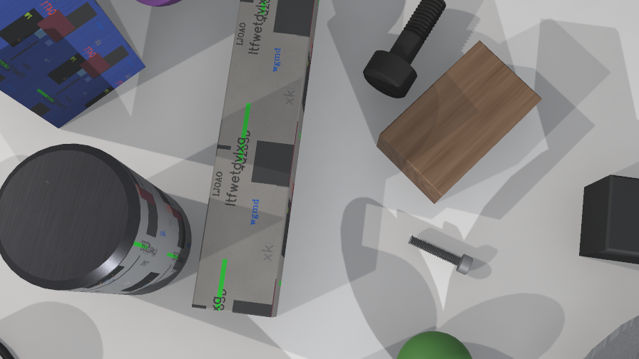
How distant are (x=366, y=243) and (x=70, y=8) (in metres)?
0.21

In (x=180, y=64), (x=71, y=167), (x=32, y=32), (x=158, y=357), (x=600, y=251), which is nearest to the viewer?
(x=71, y=167)

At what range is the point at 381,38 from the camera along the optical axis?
44.1 cm

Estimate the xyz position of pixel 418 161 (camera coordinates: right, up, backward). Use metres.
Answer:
(0.057, 0.010, -0.393)

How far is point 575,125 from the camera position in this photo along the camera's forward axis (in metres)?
0.43

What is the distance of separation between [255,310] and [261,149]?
9.1 centimetres

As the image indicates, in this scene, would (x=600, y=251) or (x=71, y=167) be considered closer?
(x=71, y=167)

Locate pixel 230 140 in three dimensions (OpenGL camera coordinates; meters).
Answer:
(-0.051, 0.022, -0.391)

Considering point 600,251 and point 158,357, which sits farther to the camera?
point 158,357

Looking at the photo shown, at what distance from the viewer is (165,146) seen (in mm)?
430

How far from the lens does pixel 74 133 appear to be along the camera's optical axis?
433mm

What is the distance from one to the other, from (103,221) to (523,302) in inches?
9.84

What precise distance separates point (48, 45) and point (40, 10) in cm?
3.1

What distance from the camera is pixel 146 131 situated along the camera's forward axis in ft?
1.42

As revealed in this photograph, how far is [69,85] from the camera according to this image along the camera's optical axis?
15.65 inches

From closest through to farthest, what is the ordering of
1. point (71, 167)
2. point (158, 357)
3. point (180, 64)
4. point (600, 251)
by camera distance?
point (71, 167) → point (600, 251) → point (158, 357) → point (180, 64)

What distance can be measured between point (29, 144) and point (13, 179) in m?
0.14

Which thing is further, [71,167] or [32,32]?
[32,32]

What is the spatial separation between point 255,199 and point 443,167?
0.359 feet

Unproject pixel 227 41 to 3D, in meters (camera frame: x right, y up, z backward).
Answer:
(-0.060, 0.090, -0.442)

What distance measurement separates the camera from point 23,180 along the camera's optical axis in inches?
11.91

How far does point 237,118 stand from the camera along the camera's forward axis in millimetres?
394

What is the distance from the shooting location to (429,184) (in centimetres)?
39.3
